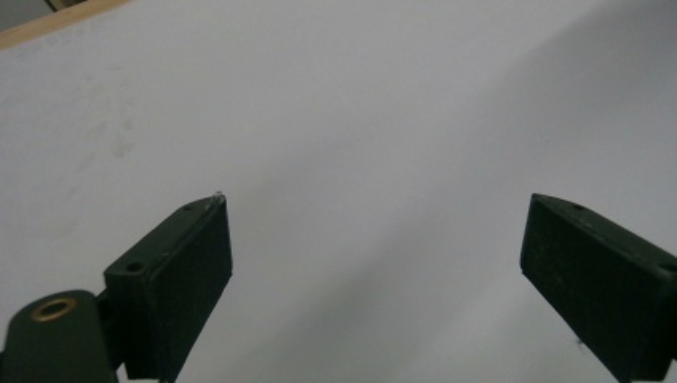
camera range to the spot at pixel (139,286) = 2.4in
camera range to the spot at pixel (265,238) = 6.8in
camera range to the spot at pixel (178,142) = 8.5in
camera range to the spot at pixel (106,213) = 7.5in
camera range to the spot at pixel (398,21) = 10.4in
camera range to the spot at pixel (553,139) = 7.5in
